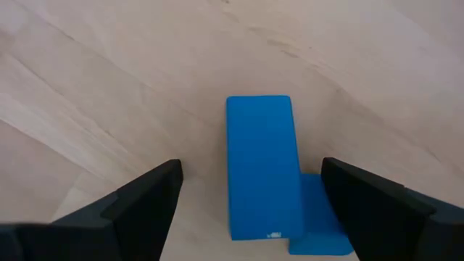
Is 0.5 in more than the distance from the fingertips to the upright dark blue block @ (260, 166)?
nope
